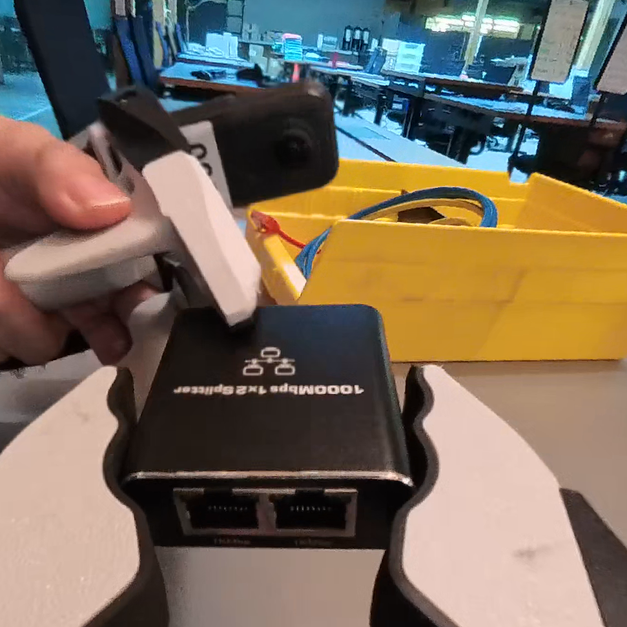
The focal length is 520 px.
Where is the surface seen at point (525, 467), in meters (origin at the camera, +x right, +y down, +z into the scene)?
(0.038, 0.029, 0.093)

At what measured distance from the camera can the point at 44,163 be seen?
0.154 metres

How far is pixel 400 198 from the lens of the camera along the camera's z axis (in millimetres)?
494

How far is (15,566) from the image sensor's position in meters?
0.065

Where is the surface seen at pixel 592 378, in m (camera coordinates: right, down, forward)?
(0.207, 0.054, 0.404)

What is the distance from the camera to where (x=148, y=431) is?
96 millimetres

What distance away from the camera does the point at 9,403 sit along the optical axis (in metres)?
0.273

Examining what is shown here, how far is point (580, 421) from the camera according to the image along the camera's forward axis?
346mm

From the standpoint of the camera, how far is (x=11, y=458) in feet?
0.285

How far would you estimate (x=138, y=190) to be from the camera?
0.154 meters

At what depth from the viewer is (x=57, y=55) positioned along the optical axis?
1180mm
